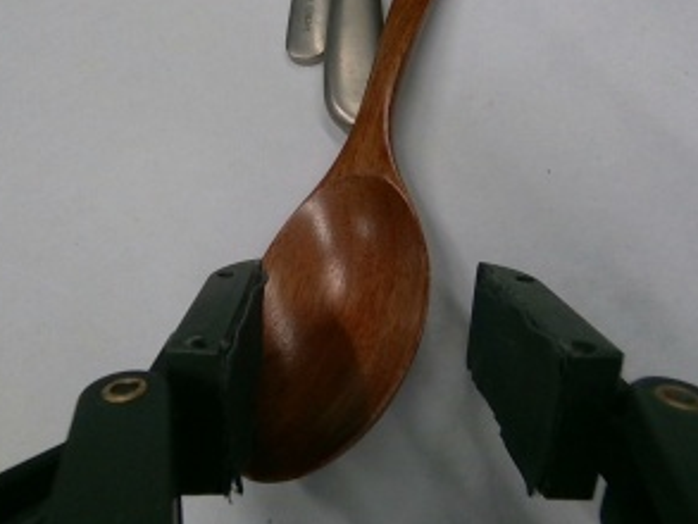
Prompt: What's nearer the camera in this picture, the spot at pixel [275, 303] or the spot at pixel [639, 222]?
Response: spot at pixel [275, 303]

Prompt: Given the spot at pixel [494, 356] and the spot at pixel [415, 377], return the one farther from the camera.
Response: spot at pixel [415, 377]

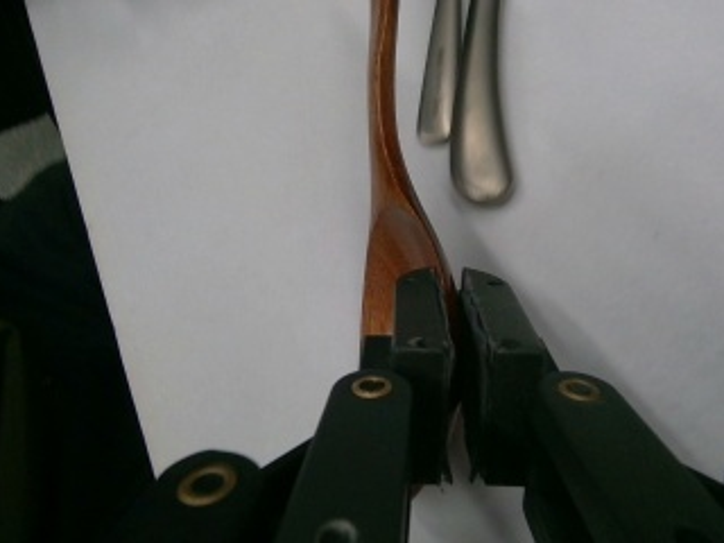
Prompt: What's nearer the camera in this picture, the spot at pixel [109, 209] or the spot at pixel [489, 78]?
Response: spot at pixel [489, 78]

Prompt: Given the spot at pixel [193, 127] and the spot at pixel [216, 302], return the one farther from the camera.
Response: spot at pixel [193, 127]

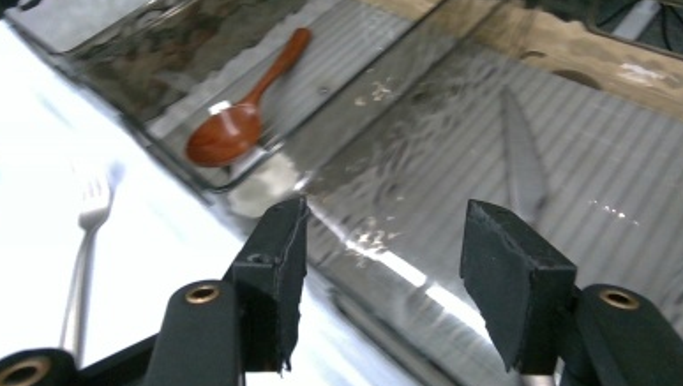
Prompt: What's nearer the camera in this picture, the spot at pixel [316, 328] or the spot at pixel [27, 133]?
Response: spot at pixel [316, 328]

Prompt: Given the spot at pixel [22, 81] and the spot at pixel [276, 268], return the one farther from the camera.
Response: spot at pixel [22, 81]

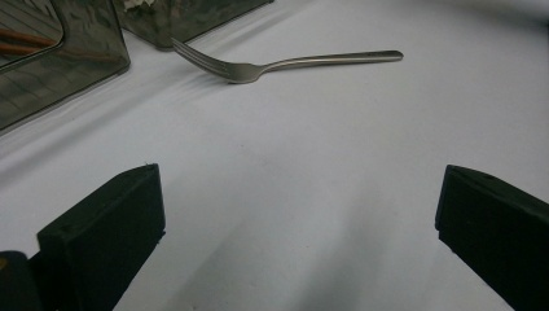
Prompt: What's nearer the camera in this picture, the spot at pixel [118, 237] or the spot at pixel [426, 189]?
Response: spot at pixel [118, 237]

Prompt: Given the spot at pixel [499, 167] and the spot at pixel [418, 26], return the one farther from the camera.
Response: spot at pixel [418, 26]

